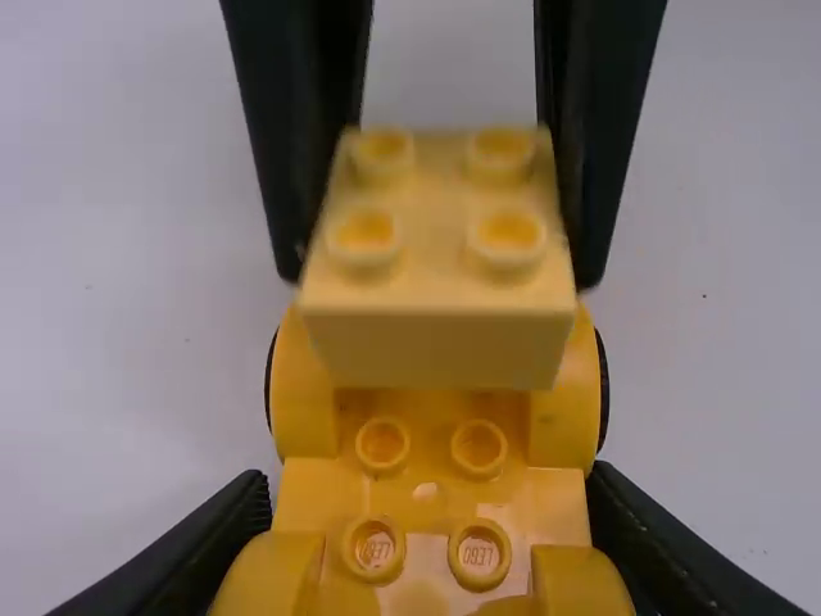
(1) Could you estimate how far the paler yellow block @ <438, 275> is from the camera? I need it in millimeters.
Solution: 57 millimeters
